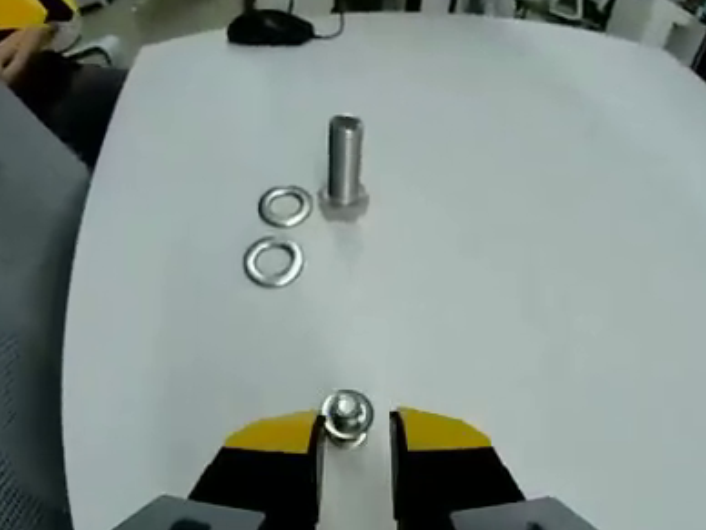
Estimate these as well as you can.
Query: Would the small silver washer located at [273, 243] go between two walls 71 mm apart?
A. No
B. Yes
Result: B. Yes
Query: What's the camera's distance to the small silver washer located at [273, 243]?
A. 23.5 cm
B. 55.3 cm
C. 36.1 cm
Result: A. 23.5 cm
